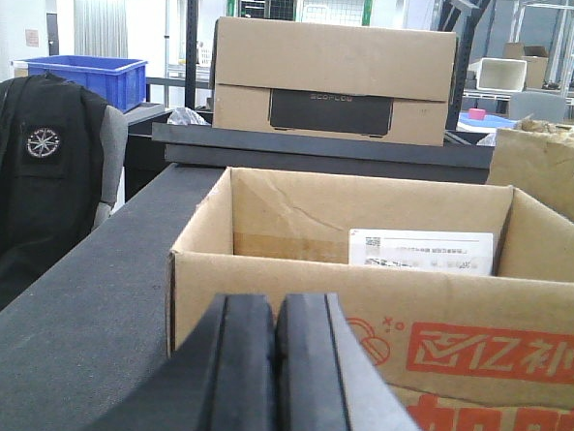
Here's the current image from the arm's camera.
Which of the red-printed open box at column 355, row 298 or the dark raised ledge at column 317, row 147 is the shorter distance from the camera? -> The red-printed open box.
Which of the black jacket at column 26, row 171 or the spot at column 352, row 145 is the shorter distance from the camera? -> The spot at column 352, row 145.
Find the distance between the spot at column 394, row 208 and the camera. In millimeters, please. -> 367 millimeters.
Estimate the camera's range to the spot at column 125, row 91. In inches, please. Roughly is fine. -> 68 inches.
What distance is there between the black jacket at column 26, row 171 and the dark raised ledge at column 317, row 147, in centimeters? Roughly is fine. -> 72 centimeters.
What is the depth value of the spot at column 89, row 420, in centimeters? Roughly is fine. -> 33 centimeters.
